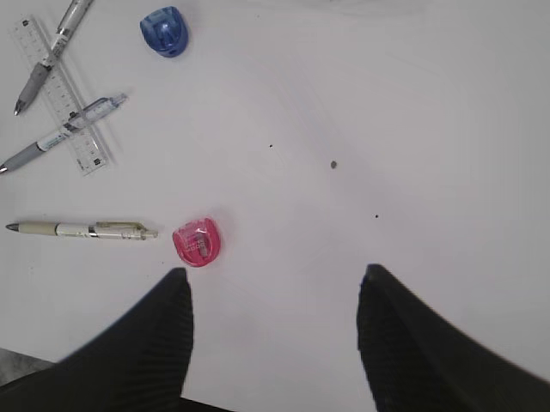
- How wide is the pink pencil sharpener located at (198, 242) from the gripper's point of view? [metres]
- 0.039 meters.
